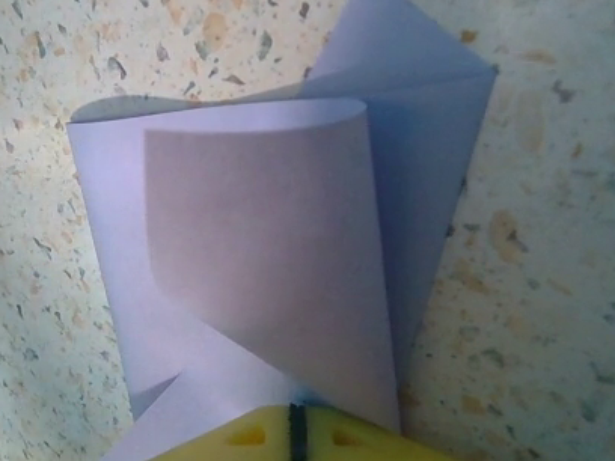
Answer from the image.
estimated 3D distance, the point at (x=480, y=187) to the point at (x=327, y=393)	4cm.
the point at (x=110, y=30) distance to camera	9cm.
the point at (x=327, y=393) z-depth	9cm.
the point at (x=23, y=410) z distance from camera	16cm.
extra camera distance the point at (x=30, y=246) compared to the point at (x=27, y=58)	2cm.
the point at (x=480, y=187) range from camera	7cm.
